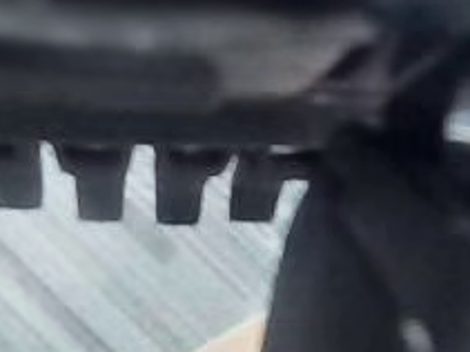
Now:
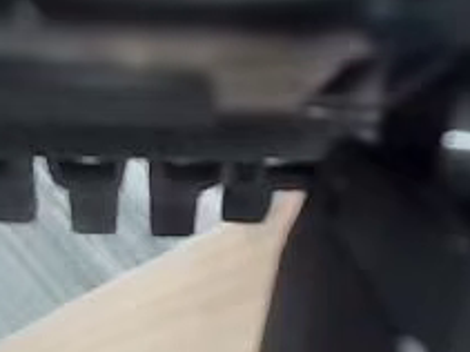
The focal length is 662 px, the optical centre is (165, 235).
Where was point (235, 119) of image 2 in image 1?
on the gripper
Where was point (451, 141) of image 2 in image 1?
moved
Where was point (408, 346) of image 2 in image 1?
on the gripper
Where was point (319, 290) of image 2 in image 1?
on the gripper
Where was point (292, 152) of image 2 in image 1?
on the gripper
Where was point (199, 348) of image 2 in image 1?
out of view
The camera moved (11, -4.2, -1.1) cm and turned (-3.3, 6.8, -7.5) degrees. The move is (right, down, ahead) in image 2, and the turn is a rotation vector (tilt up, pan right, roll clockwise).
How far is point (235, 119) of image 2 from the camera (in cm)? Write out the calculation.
Match in image 1: it moves with the camera, so can't triangulate
Estimated depth ≈ 6.3 cm
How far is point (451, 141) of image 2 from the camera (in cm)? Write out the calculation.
Match in image 1: it moved, so can't triangulate
Estimated depth ≈ 5.1 cm
